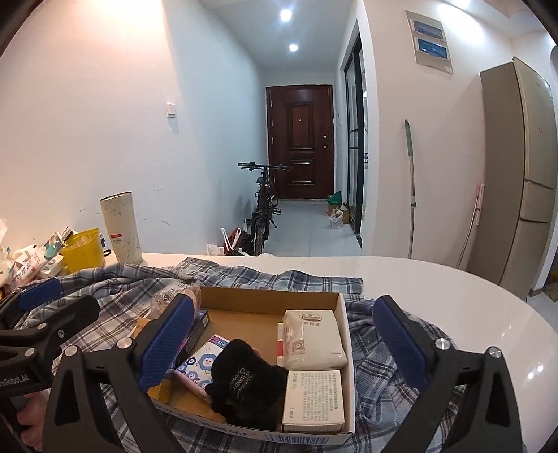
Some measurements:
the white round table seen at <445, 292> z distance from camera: 30.7 centimeters
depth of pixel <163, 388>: 15.5 centimeters
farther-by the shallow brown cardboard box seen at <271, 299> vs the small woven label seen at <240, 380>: 13.6 centimeters
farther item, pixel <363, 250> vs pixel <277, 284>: pixel <363, 250>
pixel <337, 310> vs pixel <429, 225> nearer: pixel <337, 310>
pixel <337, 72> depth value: 277.2 centimeters
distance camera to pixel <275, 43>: 221.6 centimeters
